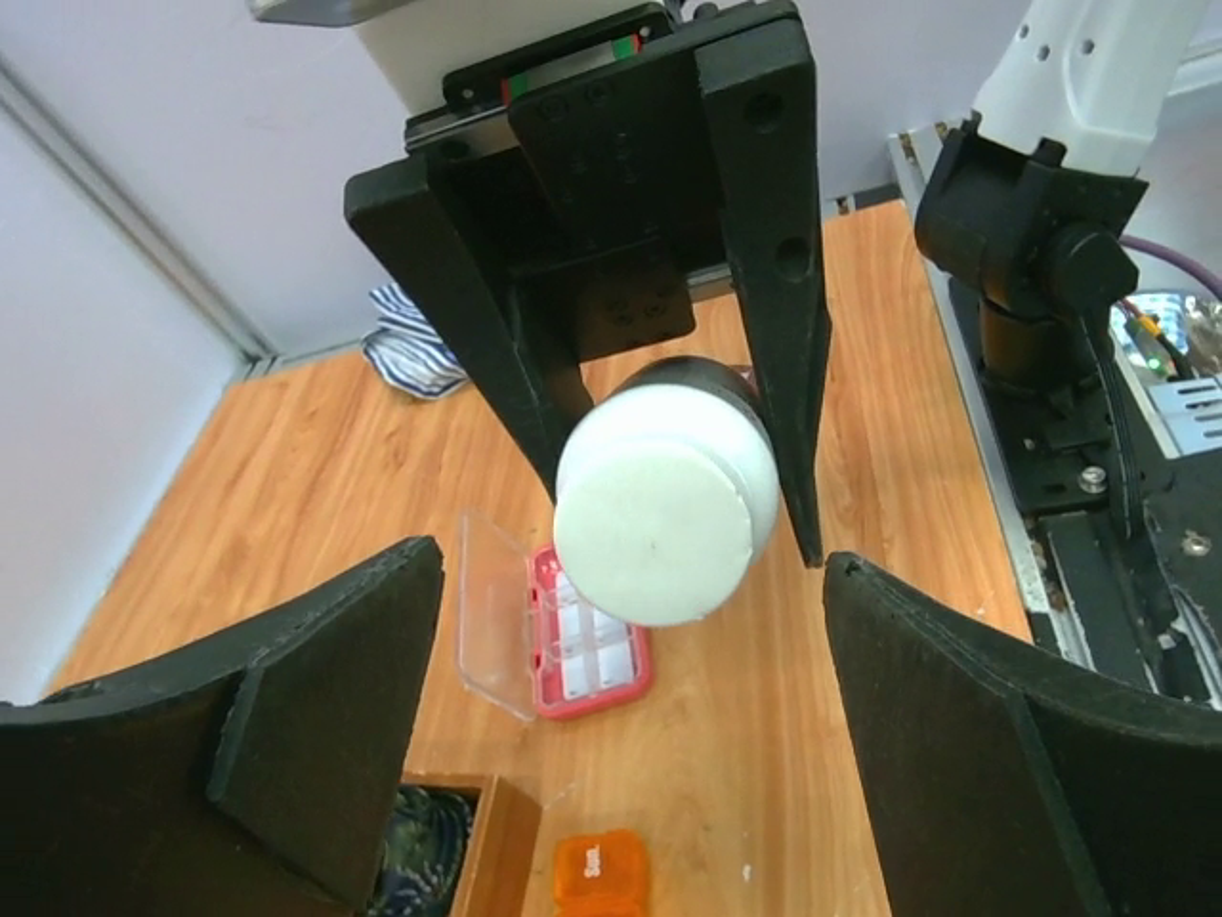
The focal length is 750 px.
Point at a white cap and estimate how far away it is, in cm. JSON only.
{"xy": [669, 488], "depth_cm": 14.3}
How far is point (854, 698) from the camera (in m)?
0.121
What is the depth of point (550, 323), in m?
0.213
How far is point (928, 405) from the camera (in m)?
0.450
